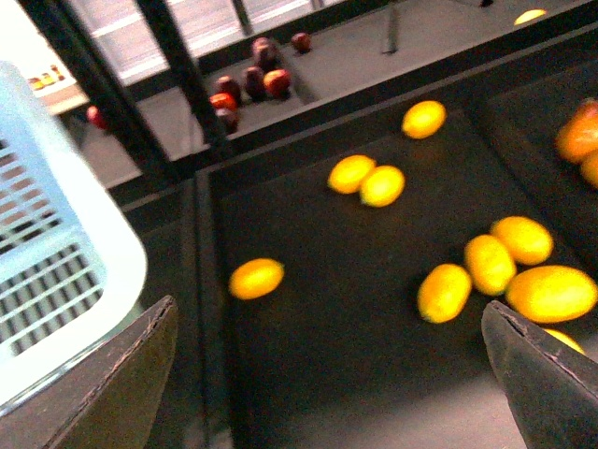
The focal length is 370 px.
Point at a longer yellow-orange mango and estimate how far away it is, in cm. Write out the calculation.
Pixel: (551, 293)
Edge pixels: (551, 266), (551, 324)
Span in the image = 324 - 266 = 58 px
Physical span ≈ 6.9 cm
Distance = focal length · physical span / span in the image = 370 · 6.9 / 58 = 44.0 cm
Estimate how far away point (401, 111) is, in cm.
75.9
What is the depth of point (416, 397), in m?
0.443
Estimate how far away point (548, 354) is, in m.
0.077
